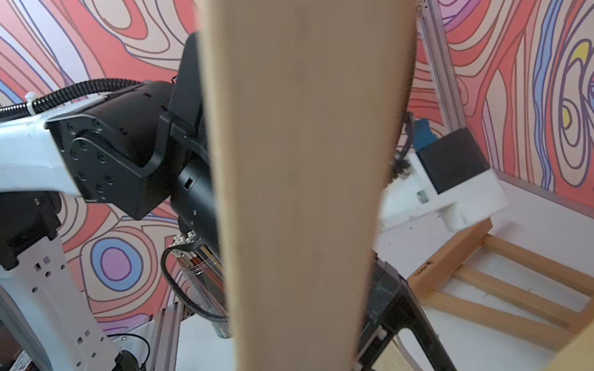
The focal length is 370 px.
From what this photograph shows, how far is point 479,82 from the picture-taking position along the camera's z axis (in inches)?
30.18

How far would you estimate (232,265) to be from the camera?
4.7cm

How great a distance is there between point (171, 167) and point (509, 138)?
0.732 metres

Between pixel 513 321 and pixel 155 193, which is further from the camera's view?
pixel 513 321

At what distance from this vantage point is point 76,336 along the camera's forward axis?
0.460m

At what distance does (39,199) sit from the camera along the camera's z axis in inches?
15.76

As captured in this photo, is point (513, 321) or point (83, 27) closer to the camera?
point (513, 321)

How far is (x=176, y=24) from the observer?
0.685 meters

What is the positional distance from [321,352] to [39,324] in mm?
500

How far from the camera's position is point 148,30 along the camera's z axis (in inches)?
26.64

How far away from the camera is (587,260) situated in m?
0.531

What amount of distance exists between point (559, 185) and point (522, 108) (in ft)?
0.479

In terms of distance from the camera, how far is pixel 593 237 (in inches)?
21.98

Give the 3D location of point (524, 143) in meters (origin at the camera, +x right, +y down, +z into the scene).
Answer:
(0.436, -0.078, 0.719)

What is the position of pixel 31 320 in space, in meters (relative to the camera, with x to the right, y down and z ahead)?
(-0.304, 0.142, 0.434)

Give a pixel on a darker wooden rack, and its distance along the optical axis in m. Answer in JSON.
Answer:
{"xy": [523, 284], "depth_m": 0.537}

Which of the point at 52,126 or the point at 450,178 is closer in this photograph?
the point at 450,178

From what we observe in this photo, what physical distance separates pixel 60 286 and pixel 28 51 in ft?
1.443
